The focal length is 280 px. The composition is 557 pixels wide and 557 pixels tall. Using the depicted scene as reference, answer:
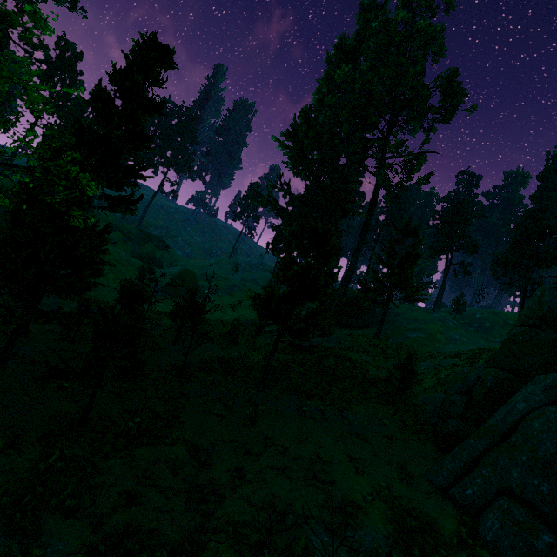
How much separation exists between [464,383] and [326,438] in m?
9.74

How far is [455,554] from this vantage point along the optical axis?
8547 mm

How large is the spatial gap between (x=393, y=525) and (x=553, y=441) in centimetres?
708

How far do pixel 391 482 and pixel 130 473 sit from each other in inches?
396

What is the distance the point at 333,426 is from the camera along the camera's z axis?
15.3 metres

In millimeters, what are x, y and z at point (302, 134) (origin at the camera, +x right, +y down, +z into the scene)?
(4582, -27573, 53312)

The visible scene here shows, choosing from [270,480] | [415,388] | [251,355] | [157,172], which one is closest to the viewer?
[270,480]

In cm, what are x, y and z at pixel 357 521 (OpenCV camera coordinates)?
(264, 817, 935)

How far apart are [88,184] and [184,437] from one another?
474 inches

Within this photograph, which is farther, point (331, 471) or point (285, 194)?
point (285, 194)

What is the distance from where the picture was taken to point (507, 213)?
245ft

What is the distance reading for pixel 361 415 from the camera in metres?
16.2

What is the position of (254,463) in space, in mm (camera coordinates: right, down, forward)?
(-976, 7538, 11352)

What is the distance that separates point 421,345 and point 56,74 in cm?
8010

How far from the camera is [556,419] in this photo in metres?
11.2

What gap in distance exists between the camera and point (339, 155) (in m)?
47.8

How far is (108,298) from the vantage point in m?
35.7

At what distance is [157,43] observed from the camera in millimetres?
21859

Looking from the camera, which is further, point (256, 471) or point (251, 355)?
point (251, 355)

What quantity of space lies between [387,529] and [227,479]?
5748 mm

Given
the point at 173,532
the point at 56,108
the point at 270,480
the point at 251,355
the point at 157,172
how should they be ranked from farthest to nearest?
the point at 157,172 > the point at 56,108 > the point at 251,355 > the point at 270,480 > the point at 173,532

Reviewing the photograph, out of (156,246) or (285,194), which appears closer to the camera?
(285,194)

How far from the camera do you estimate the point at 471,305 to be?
74.9 metres
